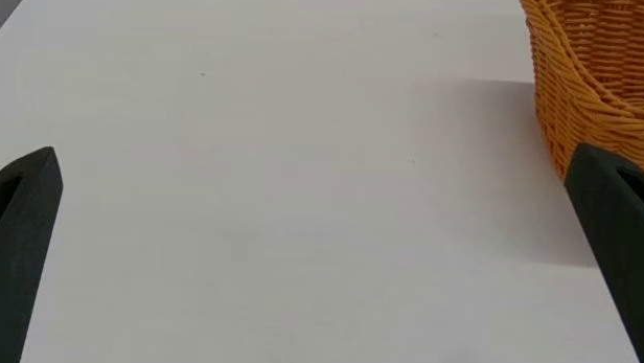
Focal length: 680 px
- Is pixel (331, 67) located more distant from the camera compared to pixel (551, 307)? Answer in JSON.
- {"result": true}
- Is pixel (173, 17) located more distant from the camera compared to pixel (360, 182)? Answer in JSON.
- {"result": true}
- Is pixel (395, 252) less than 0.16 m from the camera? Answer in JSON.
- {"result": false}
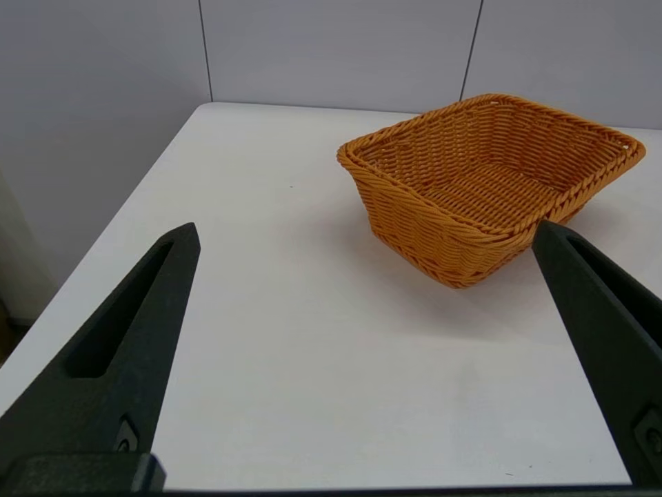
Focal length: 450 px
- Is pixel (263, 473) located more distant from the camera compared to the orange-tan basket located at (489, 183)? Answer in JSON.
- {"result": false}
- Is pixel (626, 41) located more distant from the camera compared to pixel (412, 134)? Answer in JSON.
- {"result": true}
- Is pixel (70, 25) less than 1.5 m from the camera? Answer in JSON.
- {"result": true}
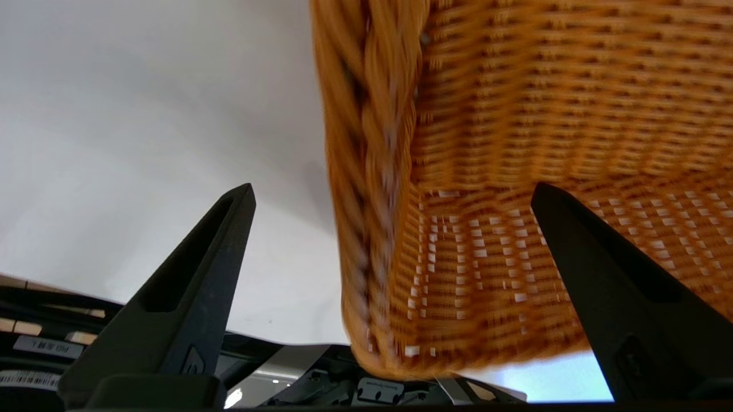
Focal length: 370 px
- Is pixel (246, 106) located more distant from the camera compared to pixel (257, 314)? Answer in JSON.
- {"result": false}
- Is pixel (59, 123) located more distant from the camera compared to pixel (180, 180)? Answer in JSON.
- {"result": false}
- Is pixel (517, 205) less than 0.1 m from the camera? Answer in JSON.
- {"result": false}
